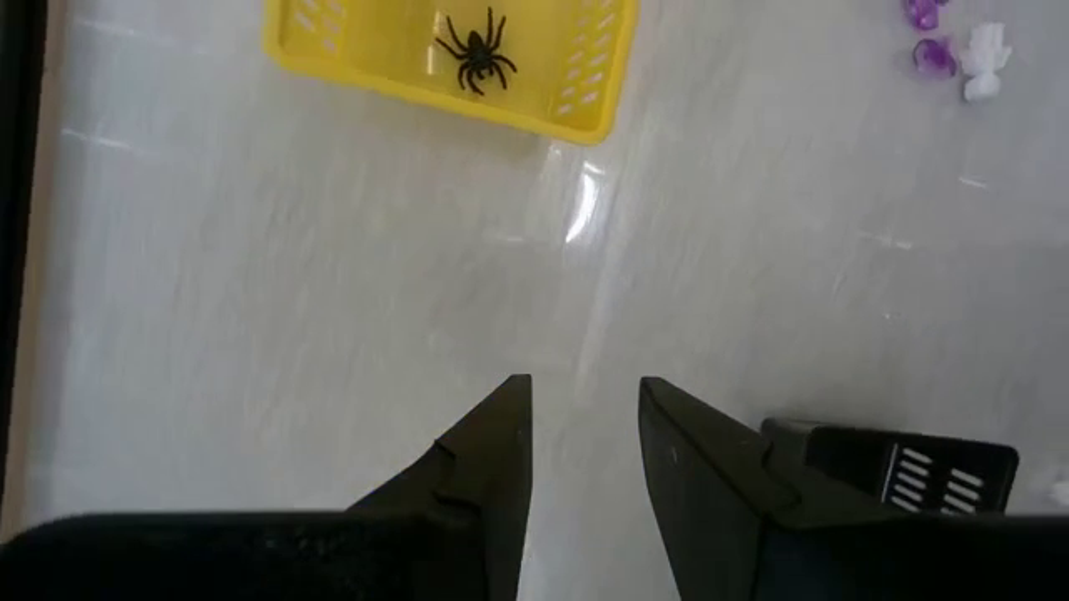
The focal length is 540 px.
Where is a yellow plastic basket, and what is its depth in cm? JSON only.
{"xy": [568, 104], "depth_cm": 21.7}
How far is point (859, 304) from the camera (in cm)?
28.0
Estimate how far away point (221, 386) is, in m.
0.23
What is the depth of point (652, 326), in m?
0.26
